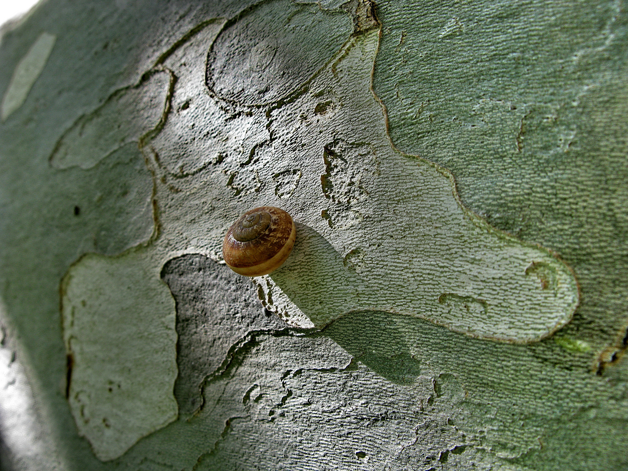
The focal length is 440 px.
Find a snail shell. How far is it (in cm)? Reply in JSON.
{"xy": [259, 241], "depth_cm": 7.7}
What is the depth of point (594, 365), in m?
0.060
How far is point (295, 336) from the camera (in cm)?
8.0
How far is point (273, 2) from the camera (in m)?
0.093
